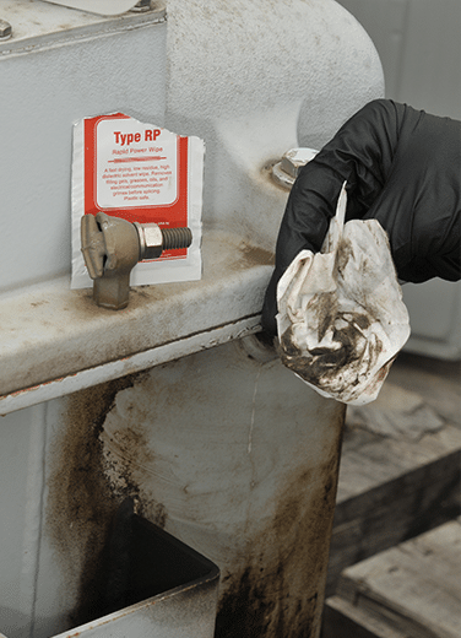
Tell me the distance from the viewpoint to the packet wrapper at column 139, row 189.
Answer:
Around 0.672 m
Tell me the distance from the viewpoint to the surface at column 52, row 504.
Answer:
Around 0.717 m
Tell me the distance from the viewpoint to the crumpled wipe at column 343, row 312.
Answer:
Around 0.684 m
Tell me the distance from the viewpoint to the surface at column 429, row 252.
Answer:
Around 0.741 m
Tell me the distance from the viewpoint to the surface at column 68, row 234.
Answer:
Around 0.666 m
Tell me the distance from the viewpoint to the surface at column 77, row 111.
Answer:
Around 0.641 m
